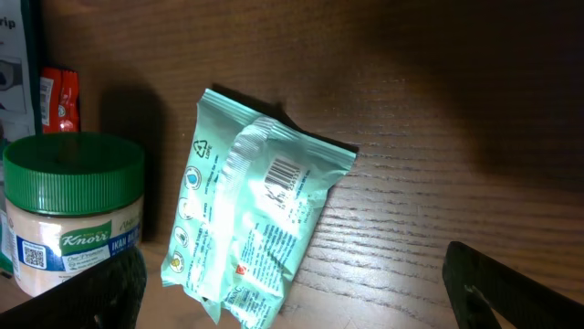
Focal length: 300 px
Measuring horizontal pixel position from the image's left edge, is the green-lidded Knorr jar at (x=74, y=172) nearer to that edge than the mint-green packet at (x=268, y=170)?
yes

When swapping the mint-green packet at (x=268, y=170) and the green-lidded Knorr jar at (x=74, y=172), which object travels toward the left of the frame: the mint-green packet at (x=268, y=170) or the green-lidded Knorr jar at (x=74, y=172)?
the mint-green packet

